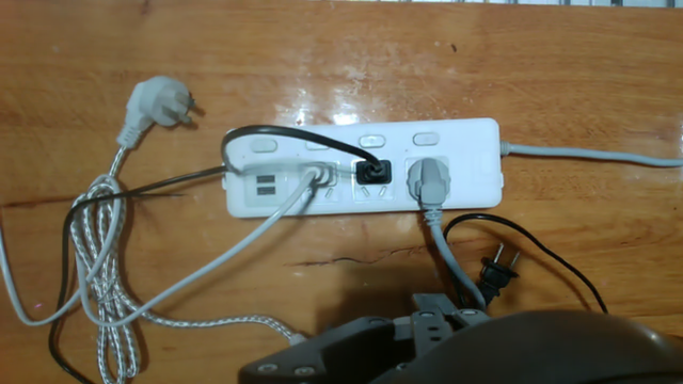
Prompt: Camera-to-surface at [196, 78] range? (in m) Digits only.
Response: 0.406

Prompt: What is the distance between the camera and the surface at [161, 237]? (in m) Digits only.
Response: 0.403

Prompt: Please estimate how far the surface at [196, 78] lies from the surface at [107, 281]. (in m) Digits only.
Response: 0.179

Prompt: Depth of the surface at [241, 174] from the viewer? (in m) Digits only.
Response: 0.374

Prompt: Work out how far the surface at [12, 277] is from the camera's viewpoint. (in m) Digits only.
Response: 0.401

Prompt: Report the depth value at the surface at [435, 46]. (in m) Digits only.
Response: 0.408

